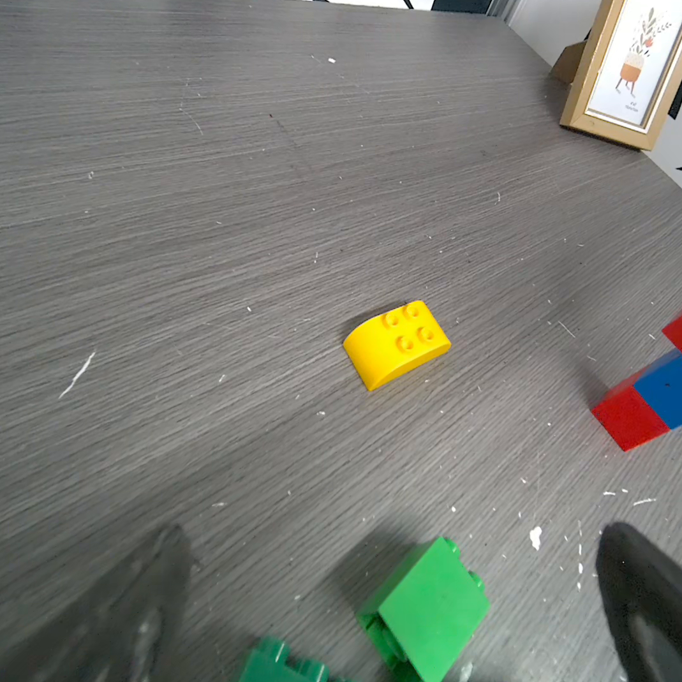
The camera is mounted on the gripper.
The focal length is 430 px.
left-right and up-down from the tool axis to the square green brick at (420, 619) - 1.2 cm right; 8.3 cm down
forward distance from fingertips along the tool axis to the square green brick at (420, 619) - 3.2 cm
